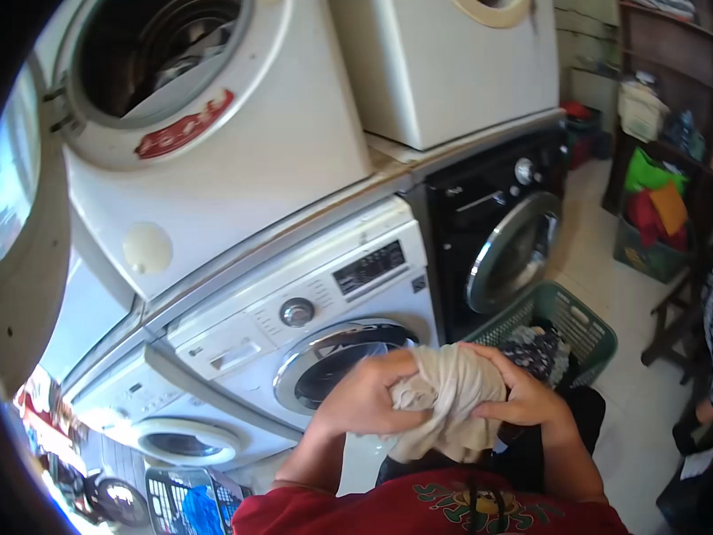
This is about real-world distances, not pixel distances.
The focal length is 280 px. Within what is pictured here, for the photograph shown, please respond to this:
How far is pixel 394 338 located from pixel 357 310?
10.42 inches

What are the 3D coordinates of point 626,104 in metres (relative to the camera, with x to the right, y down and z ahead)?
(1.476, -0.927, 0.746)

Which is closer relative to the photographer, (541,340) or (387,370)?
(387,370)

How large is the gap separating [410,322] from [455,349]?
436 mm

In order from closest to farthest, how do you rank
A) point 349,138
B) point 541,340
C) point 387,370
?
point 387,370, point 349,138, point 541,340

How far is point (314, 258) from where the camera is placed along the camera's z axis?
0.52 meters

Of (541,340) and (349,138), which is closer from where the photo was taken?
(349,138)

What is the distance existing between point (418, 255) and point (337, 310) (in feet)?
0.68

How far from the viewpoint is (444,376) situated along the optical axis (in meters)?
0.25

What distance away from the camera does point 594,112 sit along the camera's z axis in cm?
143.7

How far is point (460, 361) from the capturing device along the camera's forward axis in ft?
0.83

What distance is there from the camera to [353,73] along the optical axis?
448mm

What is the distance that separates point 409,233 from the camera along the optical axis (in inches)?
21.14

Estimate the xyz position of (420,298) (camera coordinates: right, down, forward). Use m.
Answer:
(0.160, 0.080, 0.677)

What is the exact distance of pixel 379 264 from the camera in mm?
547

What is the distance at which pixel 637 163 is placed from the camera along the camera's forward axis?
89.3cm

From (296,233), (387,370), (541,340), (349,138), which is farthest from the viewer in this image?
(541,340)

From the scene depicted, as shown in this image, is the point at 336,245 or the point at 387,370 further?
the point at 336,245

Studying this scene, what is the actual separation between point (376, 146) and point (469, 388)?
587 mm

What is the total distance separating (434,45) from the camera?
1.574 feet

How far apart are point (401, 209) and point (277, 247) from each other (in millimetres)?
249

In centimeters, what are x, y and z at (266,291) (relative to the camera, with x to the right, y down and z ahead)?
(-17.4, 4.6, 50.6)

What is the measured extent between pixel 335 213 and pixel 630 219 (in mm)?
1463
